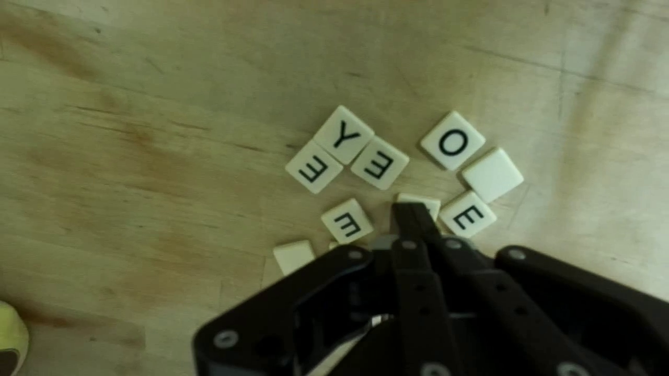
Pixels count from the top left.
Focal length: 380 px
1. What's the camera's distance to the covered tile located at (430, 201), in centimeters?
17.1
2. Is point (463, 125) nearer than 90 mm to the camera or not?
no
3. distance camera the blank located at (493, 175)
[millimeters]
162
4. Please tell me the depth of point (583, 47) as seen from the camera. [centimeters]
13.9
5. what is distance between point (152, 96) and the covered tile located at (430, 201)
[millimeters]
127
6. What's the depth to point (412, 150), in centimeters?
16.2
